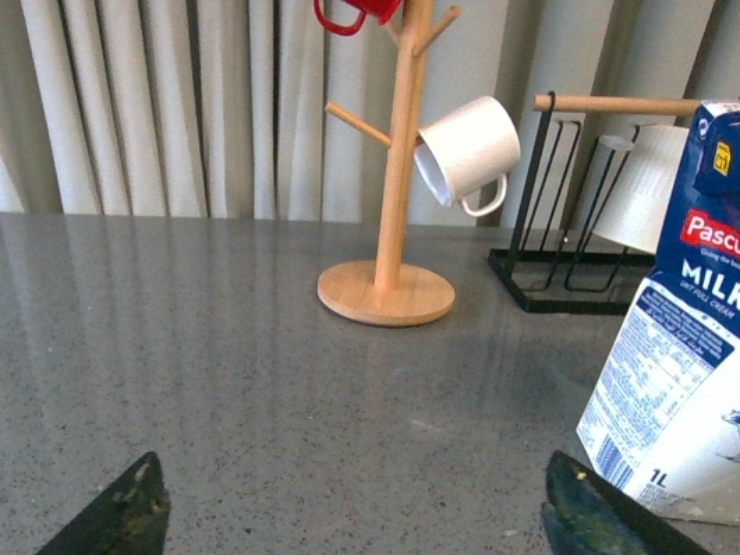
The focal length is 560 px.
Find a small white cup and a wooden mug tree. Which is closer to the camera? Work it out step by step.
Small white cup: pixel (468, 149), depth ≈ 43.7 cm
Wooden mug tree: pixel (382, 292), depth ≈ 51.0 cm
Compare the depths: 43.7 < 51.0
Closer to the camera: small white cup
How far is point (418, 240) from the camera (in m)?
0.692
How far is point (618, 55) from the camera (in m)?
0.634
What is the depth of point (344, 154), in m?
0.684
